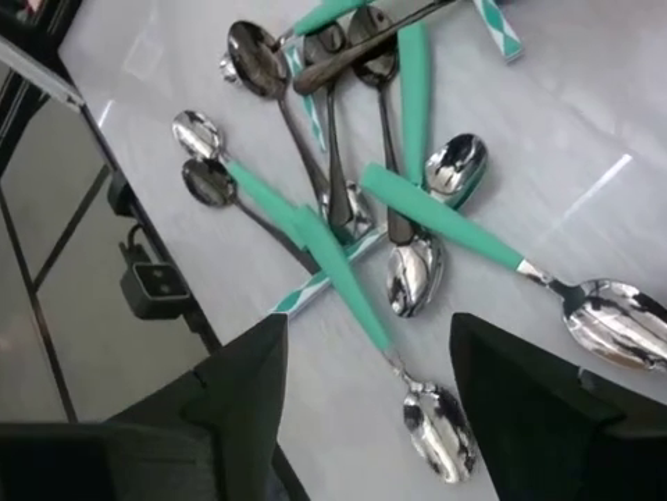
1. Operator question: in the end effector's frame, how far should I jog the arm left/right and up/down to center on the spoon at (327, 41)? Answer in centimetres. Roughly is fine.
1 cm to the left, 9 cm up
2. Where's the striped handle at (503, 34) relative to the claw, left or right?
Right
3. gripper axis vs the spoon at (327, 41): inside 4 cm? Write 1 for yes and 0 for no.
0
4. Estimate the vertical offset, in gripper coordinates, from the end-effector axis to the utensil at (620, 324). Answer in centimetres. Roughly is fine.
5 cm down
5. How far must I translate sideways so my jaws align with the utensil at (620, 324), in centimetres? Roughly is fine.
14 cm to the right
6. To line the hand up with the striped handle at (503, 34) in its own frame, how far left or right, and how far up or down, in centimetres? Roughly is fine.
10 cm to the right, 8 cm up
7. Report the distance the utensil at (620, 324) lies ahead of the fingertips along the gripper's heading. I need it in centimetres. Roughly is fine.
Approx. 10 cm
